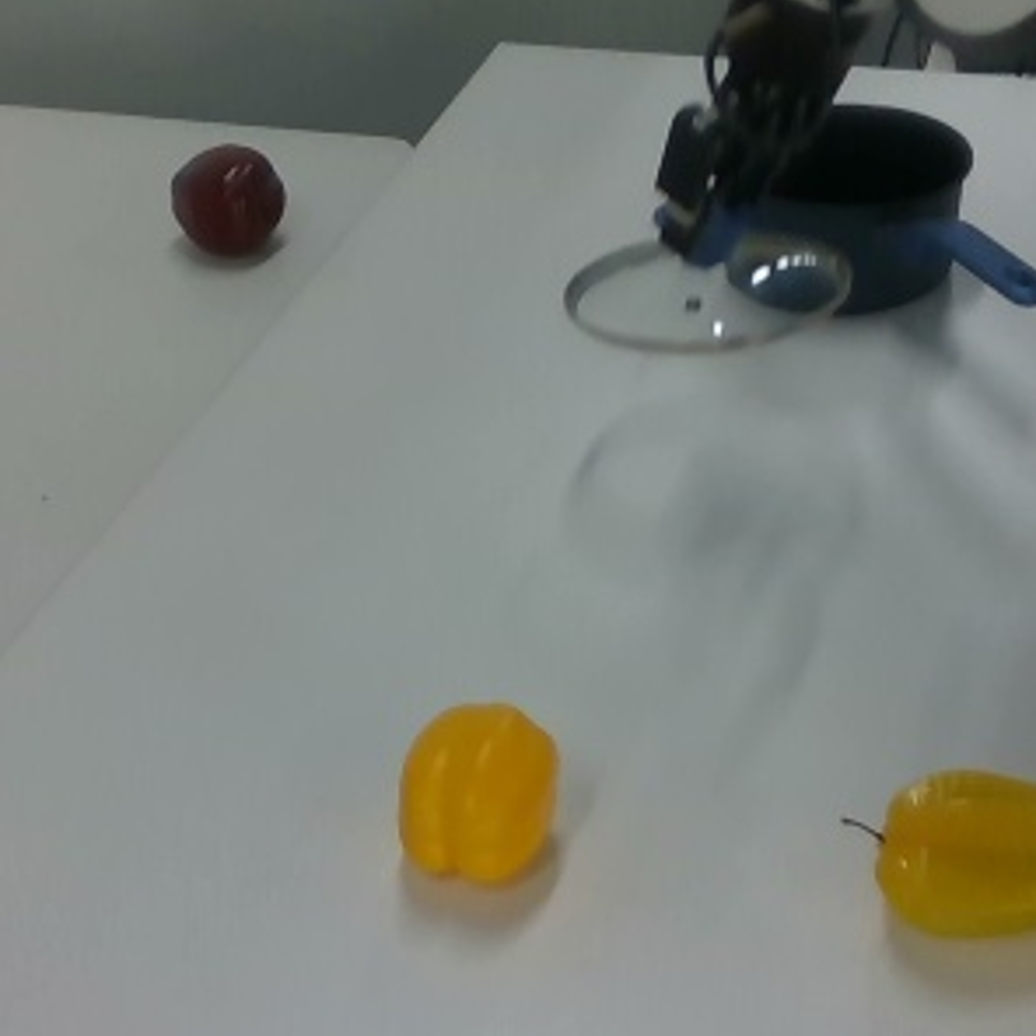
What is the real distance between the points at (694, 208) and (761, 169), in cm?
6.4
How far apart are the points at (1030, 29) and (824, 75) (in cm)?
17.7
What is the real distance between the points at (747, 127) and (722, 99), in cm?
3.5
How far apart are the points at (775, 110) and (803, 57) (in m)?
0.044
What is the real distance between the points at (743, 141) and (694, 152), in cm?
3.7
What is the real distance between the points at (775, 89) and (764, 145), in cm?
7.3
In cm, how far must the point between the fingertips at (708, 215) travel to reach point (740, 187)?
2.9
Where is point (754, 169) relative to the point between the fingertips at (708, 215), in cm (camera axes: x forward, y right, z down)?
-0.3, 2.6, -2.6
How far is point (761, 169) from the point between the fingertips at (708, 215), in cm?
4.0
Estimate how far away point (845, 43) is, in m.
1.139
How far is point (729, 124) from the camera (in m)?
1.188
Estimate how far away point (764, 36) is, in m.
1.137
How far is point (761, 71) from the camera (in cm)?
114.9
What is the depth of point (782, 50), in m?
1.137
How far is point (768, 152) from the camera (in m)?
1.250
